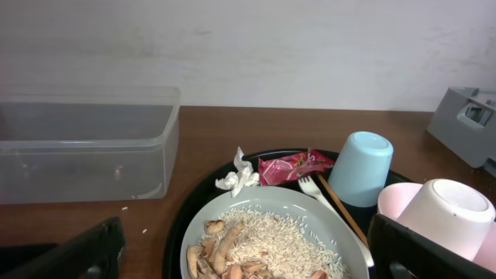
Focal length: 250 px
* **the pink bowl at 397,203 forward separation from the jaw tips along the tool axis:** 17cm
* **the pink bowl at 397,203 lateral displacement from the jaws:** 18cm to the right
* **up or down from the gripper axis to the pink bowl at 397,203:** down
